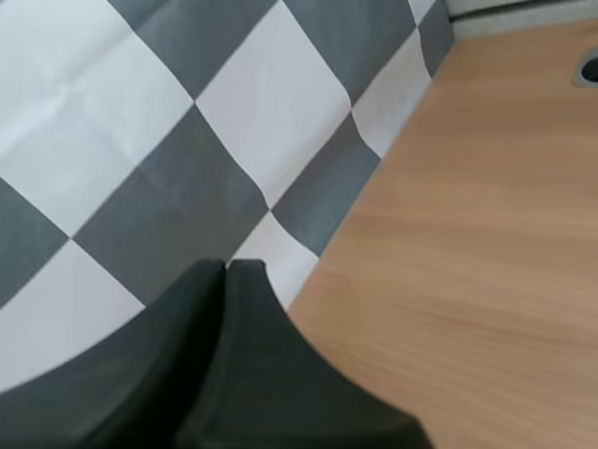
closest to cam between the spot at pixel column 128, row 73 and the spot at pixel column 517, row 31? the spot at pixel column 128, row 73
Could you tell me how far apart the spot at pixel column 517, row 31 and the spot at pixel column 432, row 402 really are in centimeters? approximately 39.1 centimetres
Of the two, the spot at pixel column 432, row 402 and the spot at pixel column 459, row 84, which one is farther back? the spot at pixel column 459, row 84
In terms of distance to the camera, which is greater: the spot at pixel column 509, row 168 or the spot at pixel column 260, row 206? the spot at pixel column 260, row 206
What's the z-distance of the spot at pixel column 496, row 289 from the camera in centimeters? approximately 39.8 centimetres
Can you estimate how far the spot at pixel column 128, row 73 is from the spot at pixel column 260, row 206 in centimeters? approximately 19.4 centimetres
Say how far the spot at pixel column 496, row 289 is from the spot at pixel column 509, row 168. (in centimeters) approximately 11.2 centimetres
